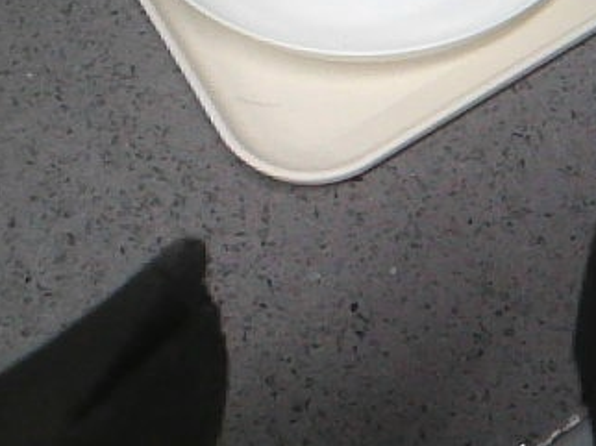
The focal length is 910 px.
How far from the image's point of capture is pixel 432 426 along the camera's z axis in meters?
0.266

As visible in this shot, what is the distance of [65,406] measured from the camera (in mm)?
83

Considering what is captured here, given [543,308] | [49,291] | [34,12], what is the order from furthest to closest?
1. [34,12]
2. [49,291]
3. [543,308]

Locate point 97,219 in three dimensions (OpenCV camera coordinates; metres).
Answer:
(-0.063, -0.002, 0.301)

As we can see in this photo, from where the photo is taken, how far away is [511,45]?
30.0 cm

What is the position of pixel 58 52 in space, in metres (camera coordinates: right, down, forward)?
(-0.083, -0.060, 0.324)

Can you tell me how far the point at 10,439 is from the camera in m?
0.079

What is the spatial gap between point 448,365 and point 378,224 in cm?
4.8

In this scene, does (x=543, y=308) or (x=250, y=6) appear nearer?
(x=543, y=308)

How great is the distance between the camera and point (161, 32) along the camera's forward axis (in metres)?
0.307

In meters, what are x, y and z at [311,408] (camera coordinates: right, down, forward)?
(0.005, 0.053, 0.273)

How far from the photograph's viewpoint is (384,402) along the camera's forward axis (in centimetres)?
27.0

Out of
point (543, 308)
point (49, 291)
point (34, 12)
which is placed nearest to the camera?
point (543, 308)

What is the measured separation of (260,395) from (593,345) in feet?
0.564

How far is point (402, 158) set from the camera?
29.5 cm

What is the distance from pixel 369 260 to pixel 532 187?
0.057 metres

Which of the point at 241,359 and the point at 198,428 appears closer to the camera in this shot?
the point at 198,428

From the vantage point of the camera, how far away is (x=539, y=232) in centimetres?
28.0

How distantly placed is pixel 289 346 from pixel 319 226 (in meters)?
0.038

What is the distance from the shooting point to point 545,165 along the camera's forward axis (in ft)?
0.942

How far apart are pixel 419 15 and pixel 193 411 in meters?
0.225

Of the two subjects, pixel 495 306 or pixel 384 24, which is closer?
pixel 495 306
